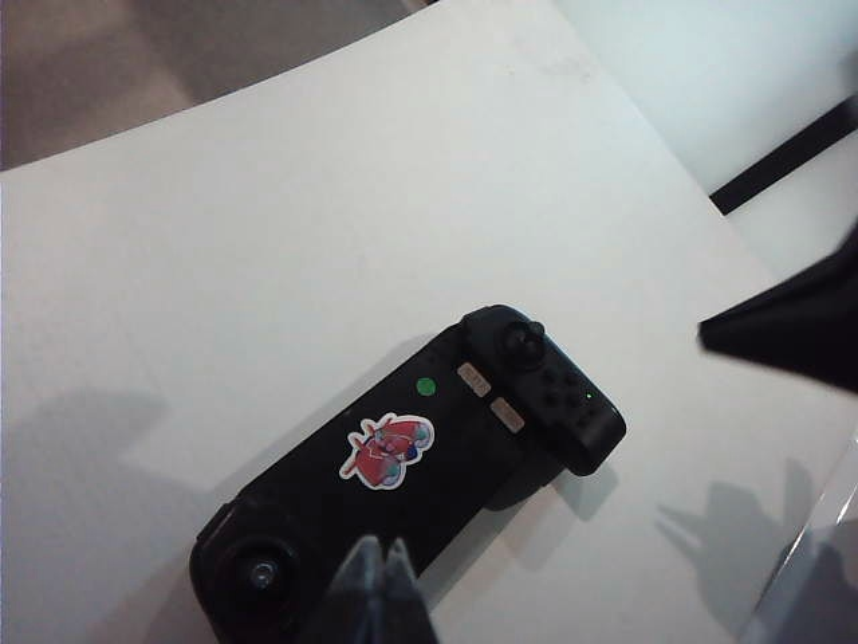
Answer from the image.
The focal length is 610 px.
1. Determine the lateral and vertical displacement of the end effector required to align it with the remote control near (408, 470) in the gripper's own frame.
left: 0.3 in, down: 4.8 in
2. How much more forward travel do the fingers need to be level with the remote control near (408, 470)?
6.1 in
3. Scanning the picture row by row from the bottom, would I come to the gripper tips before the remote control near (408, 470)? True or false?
true
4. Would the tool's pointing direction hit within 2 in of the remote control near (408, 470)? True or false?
false
